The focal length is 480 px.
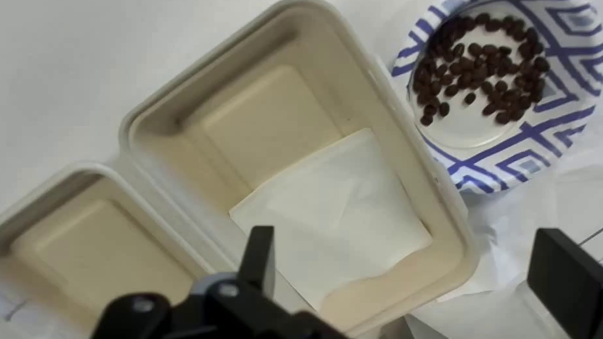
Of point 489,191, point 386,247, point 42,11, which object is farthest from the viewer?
point 386,247

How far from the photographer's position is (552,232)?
0.478ft

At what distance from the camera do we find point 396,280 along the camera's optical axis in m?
0.37

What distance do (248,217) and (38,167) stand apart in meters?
0.15

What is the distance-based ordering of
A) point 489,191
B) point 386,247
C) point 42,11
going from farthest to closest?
point 386,247 → point 489,191 → point 42,11

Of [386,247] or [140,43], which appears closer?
[140,43]

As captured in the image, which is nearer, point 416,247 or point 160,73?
point 160,73

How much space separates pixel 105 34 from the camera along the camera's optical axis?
30.4 centimetres

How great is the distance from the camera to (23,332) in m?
0.36

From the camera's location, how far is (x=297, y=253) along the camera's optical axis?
375 millimetres

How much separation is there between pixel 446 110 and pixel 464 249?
102 mm

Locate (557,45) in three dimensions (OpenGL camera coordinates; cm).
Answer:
(17.5, 8.5, -32.8)

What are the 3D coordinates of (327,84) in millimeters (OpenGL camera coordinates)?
(18, 57, -323)

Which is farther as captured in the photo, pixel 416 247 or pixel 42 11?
pixel 416 247

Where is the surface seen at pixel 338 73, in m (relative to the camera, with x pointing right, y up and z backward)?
(0.024, 0.061, -0.309)

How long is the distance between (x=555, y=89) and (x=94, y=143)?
0.33 m

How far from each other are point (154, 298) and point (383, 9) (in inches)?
10.48

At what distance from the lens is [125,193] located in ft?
1.02

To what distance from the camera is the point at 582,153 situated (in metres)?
0.39

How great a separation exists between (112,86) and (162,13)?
5.8 cm

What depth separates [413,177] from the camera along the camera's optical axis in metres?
0.34

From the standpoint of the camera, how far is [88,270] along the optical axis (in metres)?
0.36

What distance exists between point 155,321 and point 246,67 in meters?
0.24
